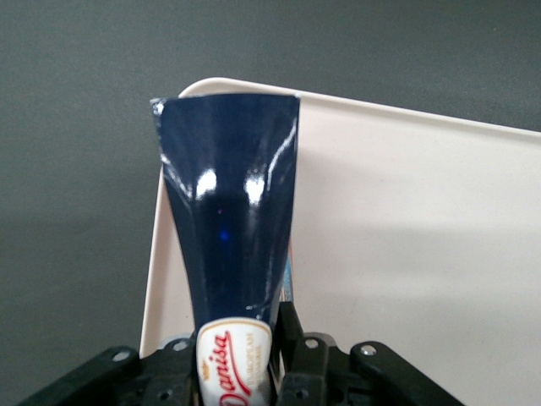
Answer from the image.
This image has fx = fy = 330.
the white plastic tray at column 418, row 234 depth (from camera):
0.24 meters
